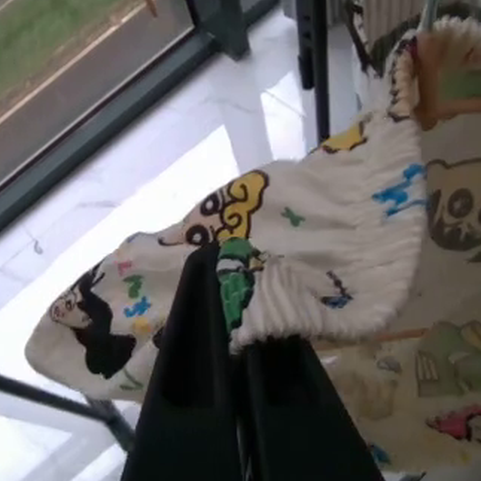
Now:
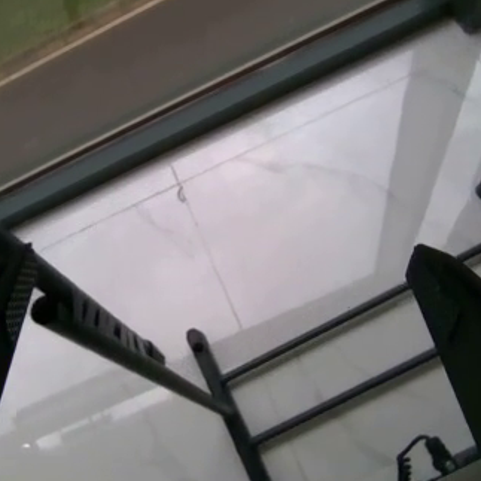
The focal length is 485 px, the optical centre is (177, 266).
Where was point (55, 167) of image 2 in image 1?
out of view
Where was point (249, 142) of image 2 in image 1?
[86, 188]
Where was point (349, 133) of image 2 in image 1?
[164, 160]
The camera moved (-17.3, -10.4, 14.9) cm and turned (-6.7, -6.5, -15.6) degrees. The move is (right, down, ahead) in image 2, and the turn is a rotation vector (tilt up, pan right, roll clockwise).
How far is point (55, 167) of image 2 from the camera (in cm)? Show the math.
Same point in image 1: out of view, so can't triangulate
Estimated depth ~ 112.6 cm
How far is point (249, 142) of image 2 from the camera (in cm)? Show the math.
Same point in image 1: (86, 188)
Lens distortion: small
Without the rotation = (86, 188) rotated by (6.7, 6.5, 15.6) degrees = (172, 116)
Parallax in x = 172 - 249 = -77 px
Pixels from centre = 172 - 177 = -5 px
Depth = (focal length * move right - pixels from centre * move ahead) / parallax = (485 * (-17.3) - (-5) * 14.9) / (-77) = (-8390.5 - (-74.5)) / (-77) = -8316 / (-77) = 108.0 cm
